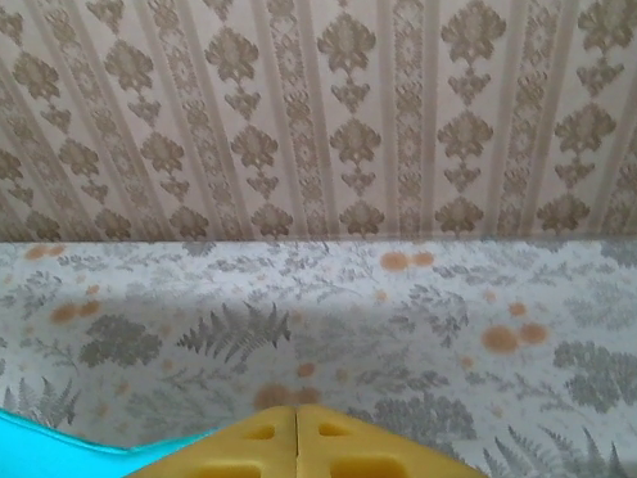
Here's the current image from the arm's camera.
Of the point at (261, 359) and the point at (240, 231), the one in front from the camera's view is the point at (261, 359).
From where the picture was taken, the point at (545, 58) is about 0.579 m away.
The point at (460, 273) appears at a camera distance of 0.699 m.
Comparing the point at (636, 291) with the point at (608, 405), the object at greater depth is the point at (636, 291).
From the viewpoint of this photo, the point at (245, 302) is 0.705 m away.
